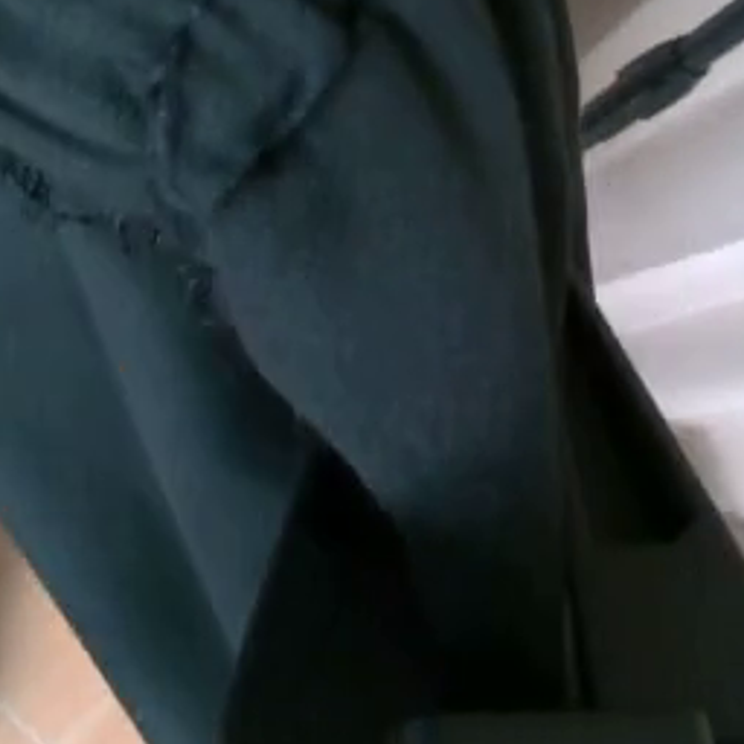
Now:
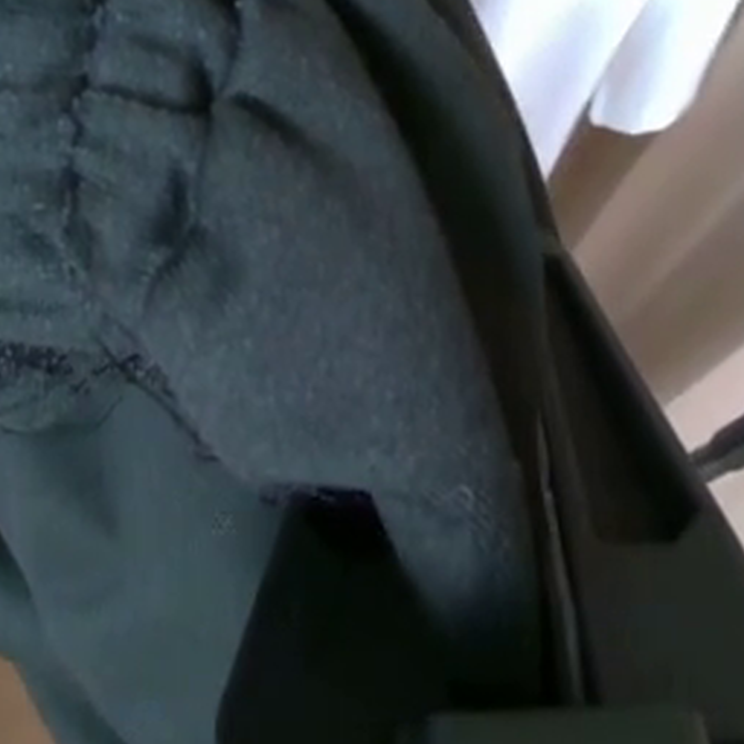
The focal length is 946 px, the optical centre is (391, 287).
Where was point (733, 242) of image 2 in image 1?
out of view
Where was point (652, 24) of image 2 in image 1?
out of view
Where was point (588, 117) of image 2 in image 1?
out of view
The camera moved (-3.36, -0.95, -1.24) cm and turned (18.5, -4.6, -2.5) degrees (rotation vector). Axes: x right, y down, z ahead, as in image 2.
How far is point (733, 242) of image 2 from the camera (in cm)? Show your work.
Same point in image 1: out of view, so can't triangulate
Depth ≈ 81.5 cm
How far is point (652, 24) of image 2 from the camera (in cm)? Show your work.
Same point in image 1: out of view, so can't triangulate
Depth ≈ 59.9 cm
